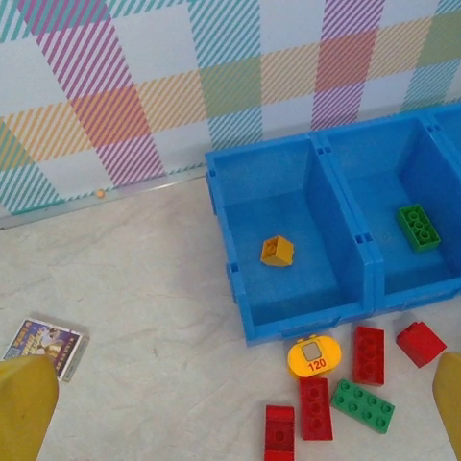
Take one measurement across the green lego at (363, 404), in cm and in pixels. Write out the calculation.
Real size ≈ 3.2 cm
Opposite edges: (356, 418), (370, 393)
Apparent size = √((370 − 356)² + (418 − 393)²) = 29 px
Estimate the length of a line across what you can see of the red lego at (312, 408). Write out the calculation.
Real size ≈ 3.2 cm
Opposite edges: (301, 409), (330, 408)
Apparent size = √((330 − 301)² + (409 − 408)²) = 29 px
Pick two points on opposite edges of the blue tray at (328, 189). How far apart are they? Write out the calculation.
Real size ≈ 25.0 cm
Opposite edges: (373, 120), (411, 306)
Apparent size = √((411 − 373)² + (306 − 120)²) = 190 px
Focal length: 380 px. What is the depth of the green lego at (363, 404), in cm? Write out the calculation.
Distance from the camera = focal length × real size / apparent size = 380 × 3.2 / 29 = 41.9 cm
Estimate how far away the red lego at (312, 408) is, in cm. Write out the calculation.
Distance from the camera = focal length × real size / apparent size = 380 × 3.2 / 29 = 41.9 cm
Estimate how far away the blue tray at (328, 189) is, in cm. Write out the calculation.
Distance from the camera = focal length × real size / apparent size = 380 × 25.0 / 190 = 50.0 cm
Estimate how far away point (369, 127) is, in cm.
51.1
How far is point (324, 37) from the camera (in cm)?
52.1
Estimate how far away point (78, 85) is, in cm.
47.6
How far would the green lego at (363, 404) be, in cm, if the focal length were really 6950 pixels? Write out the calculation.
Distance from the camera = focal length × real size / apparent size = 6950 × 3.2 / 29 = 766.9 cm
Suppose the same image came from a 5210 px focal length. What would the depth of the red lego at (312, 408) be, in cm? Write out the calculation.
Distance from the camera = focal length × real size / apparent size = 5210 × 3.2 / 29 = 574.9 cm
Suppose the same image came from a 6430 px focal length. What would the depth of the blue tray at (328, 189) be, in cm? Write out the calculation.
Distance from the camera = focal length × real size / apparent size = 6430 × 25.0 / 190 = 846.1 cm
